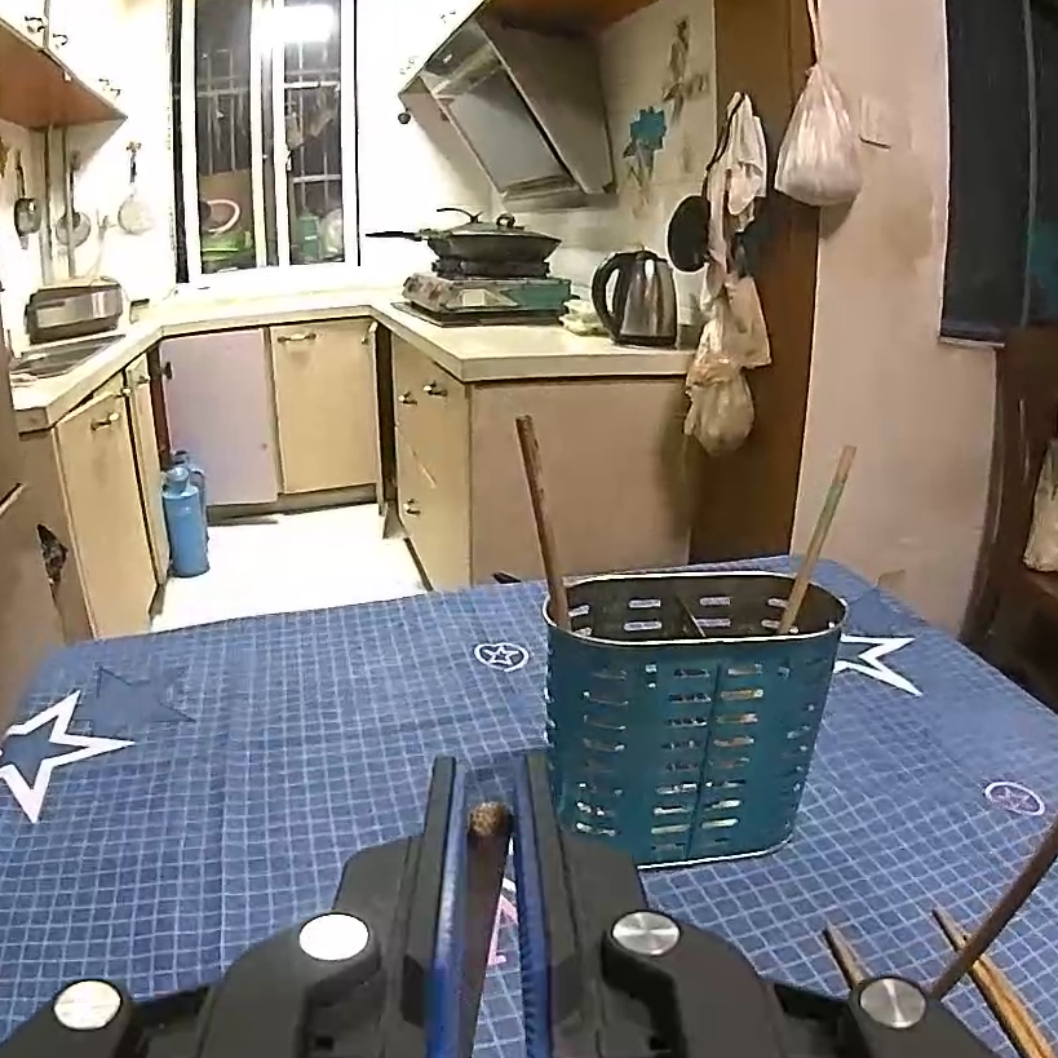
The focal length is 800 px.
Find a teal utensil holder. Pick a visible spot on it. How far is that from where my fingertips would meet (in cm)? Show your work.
Where the fingertips would meet: pixel (490, 801), depth ≈ 13.1 cm
Teal utensil holder: pixel (693, 722), depth ≈ 36.4 cm
Ahead = object depth - fingertip depth = 36.4 - 13.1 = 23.3 cm
Right of the fingertips ≈ 9.5 cm
Down from the fingertips ≈ 2.6 cm
Straight-line distance = √(ahead² + right² + down²) = √(23.3² + 9.5² + 2.6²) = 25.3 cm
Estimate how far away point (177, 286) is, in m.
2.936
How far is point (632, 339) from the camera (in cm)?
166.8
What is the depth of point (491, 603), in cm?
69.4
